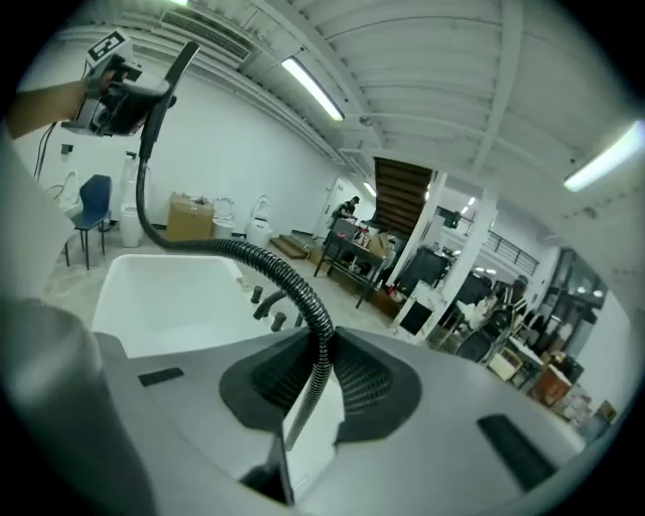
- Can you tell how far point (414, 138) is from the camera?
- 190.5 cm
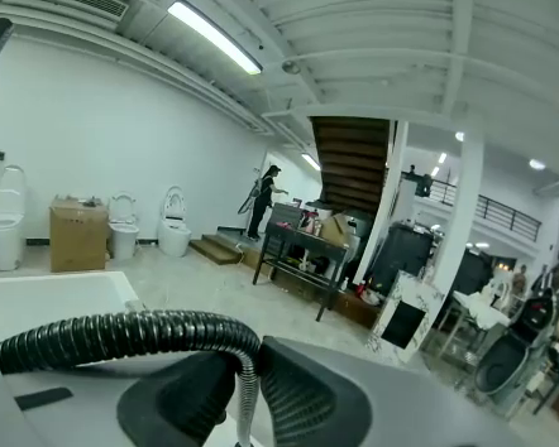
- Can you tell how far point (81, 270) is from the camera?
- 125.9 cm
